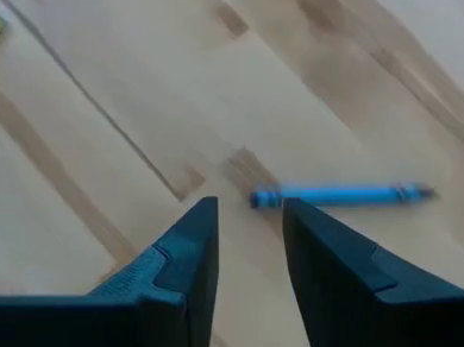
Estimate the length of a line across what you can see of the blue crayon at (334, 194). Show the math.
True size ≈ 9.2 cm
Edge pixels: (250, 197), (434, 192)
Apparent size = √((434 − 250)² + (197 − 192)²) = 184 px
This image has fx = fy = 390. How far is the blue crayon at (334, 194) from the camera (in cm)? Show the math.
Depth = focal length × true size ÷ apparent size = 390 × 9.2 ÷ 184 = 19.5 cm
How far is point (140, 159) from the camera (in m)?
0.199
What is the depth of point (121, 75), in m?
0.203
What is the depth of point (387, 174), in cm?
19.4
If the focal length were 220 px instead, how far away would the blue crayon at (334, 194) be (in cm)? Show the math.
Depth = focal length × true size ÷ apparent size = 220 × 9.2 ÷ 184 = 11.0 cm
